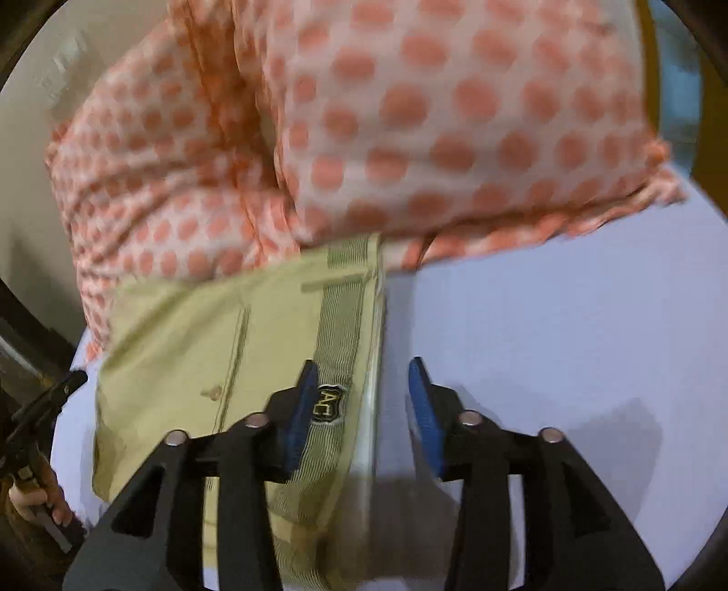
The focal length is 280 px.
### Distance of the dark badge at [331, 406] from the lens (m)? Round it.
0.14

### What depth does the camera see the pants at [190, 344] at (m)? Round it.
0.20

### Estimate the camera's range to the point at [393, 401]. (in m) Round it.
0.16

